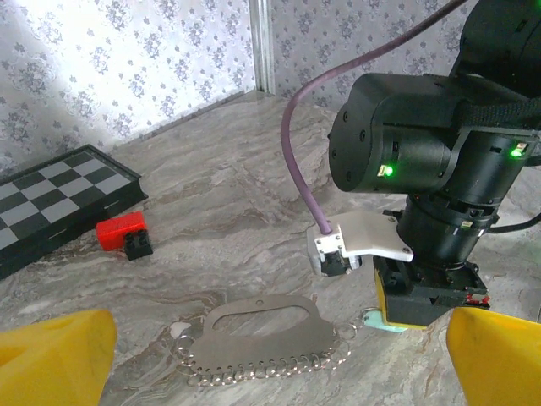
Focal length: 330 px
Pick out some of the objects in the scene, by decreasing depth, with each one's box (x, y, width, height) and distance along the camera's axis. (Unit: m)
- black and white checkerboard: [0, 145, 146, 122]; 0.479 m
- red block: [96, 211, 51, 39]; 0.435 m
- small black block: [124, 229, 29, 32]; 0.431 m
- metal plate with rings: [189, 295, 147, 80]; 0.330 m

